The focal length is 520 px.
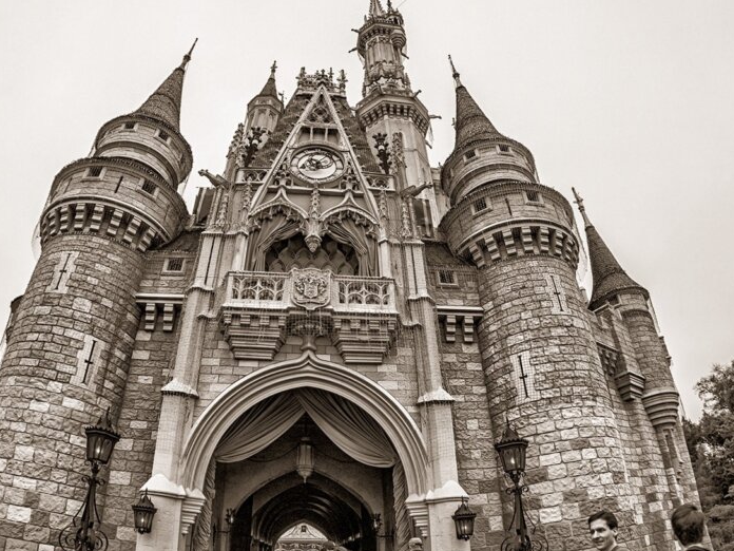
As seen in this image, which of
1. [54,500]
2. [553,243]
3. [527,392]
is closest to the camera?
[54,500]

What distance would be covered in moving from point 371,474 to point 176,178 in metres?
11.8

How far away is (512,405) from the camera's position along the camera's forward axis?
42.5 ft

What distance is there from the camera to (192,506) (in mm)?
10382

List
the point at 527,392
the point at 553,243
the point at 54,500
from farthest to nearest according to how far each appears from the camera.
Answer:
the point at 553,243 > the point at 527,392 > the point at 54,500

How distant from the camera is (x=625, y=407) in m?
16.6

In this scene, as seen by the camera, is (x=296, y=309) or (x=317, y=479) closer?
(x=296, y=309)

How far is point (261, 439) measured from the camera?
12386mm

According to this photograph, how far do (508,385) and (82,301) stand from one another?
11.1m

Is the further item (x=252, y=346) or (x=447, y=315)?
(x=447, y=315)

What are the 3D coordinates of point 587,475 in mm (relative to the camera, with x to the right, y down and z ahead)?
(5000, 4541, 11629)

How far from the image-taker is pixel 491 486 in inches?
478

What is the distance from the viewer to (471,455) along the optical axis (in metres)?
12.6

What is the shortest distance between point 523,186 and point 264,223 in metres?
7.96

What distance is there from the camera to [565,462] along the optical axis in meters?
11.9

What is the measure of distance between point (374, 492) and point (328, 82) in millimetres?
15581

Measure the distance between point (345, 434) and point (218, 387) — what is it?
3305mm

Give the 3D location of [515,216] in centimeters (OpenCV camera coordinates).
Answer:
(433, -169, 1546)

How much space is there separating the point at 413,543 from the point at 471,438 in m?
6.34

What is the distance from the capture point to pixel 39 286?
13222 millimetres

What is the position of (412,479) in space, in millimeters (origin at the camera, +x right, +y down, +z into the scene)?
(1018, 4564, 11322)

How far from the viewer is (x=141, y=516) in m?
9.58
